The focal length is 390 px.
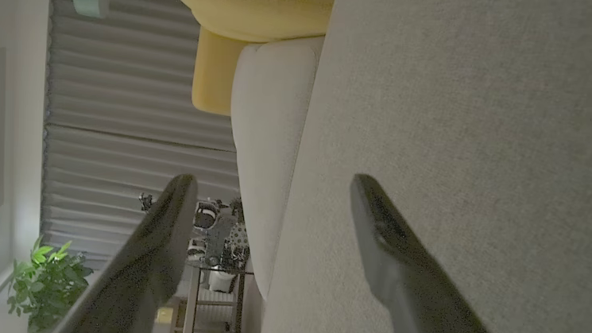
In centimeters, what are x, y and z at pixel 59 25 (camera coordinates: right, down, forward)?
(-217.1, -129.1, 339.1)

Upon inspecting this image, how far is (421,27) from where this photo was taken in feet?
0.76

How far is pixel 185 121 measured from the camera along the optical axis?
12.558 feet

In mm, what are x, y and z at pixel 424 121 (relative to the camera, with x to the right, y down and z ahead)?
(68, -24, 212)

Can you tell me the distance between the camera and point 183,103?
3774 mm

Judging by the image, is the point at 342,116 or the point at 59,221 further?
the point at 59,221

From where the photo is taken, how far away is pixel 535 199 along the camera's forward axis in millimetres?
149

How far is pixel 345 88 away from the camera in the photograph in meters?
0.34

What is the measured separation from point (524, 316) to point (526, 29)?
0.11m

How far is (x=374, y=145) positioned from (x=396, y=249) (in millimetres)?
185

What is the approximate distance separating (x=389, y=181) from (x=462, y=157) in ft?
0.20

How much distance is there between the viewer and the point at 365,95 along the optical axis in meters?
0.29

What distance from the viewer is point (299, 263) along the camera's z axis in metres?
0.38

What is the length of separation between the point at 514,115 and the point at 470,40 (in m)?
0.05

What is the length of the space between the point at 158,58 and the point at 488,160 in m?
3.85

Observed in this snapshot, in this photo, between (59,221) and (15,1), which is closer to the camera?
(15,1)

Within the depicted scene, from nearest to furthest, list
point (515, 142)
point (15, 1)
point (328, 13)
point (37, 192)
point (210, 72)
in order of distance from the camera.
1. point (515, 142)
2. point (328, 13)
3. point (210, 72)
4. point (15, 1)
5. point (37, 192)

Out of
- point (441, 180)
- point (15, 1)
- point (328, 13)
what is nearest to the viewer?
point (441, 180)

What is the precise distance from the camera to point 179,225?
0.297 feet

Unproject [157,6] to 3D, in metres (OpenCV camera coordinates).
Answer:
(-1.272, -1.470, 3.473)

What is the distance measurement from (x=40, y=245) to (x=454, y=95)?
180.24 inches

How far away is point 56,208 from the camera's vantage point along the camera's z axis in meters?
3.88

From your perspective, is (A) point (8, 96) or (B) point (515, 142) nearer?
(B) point (515, 142)
